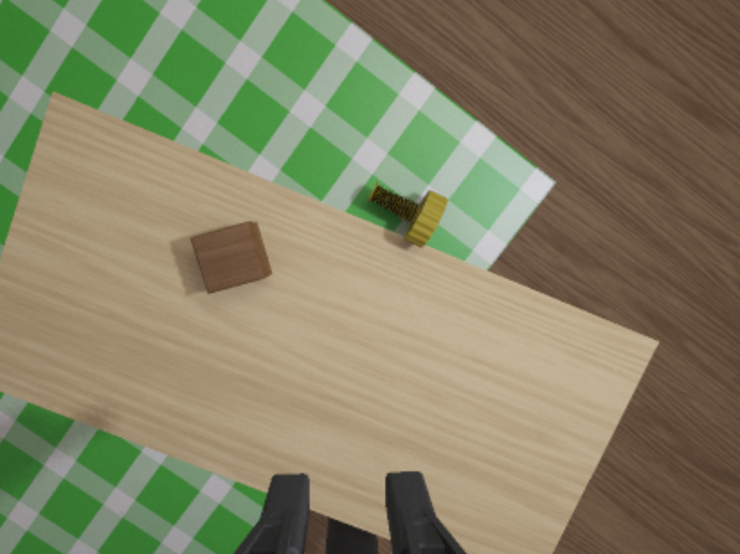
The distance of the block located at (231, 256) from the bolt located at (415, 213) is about 5.0 inches.
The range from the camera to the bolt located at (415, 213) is 14.0 inches.
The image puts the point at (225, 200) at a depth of 14.8 inches.
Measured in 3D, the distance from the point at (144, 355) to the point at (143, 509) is 5.0 inches.
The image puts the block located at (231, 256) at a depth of 13.4 inches.
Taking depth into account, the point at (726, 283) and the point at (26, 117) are 57.2 inches apart.
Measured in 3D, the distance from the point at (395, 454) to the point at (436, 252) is 6.3 inches.
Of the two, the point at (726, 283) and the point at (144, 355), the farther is the point at (726, 283).
